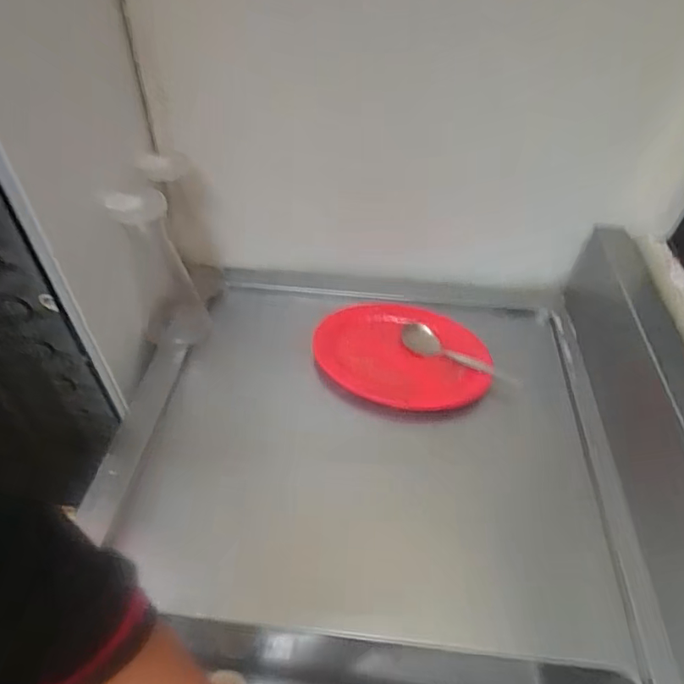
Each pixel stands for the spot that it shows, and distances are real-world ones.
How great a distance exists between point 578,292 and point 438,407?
1.004 ft

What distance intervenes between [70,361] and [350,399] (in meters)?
0.424

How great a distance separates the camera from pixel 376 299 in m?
0.886

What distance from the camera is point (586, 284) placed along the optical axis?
776 millimetres

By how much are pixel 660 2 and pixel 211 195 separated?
2.360 feet

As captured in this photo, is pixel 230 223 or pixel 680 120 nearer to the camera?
pixel 680 120

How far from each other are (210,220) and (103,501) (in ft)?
1.847

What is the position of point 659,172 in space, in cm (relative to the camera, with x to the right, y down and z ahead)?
(46.5, -24.9, 71.9)

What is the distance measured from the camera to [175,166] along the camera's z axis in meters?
0.852

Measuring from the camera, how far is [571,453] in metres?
0.686

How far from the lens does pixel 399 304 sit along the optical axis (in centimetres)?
87.2

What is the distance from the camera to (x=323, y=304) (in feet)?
2.901

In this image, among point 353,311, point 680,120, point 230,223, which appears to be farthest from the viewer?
point 230,223

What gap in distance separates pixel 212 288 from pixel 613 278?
0.686m

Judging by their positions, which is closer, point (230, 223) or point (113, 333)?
point (113, 333)

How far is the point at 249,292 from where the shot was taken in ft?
3.012

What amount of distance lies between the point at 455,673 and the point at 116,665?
1.848ft

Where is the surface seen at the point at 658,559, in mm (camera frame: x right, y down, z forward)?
(357, 246, 553)

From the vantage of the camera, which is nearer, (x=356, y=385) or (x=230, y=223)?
(x=356, y=385)

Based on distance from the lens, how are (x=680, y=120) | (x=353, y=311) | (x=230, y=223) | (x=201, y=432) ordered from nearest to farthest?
(x=680, y=120), (x=201, y=432), (x=353, y=311), (x=230, y=223)

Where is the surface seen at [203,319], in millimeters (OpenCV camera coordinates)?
(-249, -40, 882)

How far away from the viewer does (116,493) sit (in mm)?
639

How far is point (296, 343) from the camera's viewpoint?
838 mm
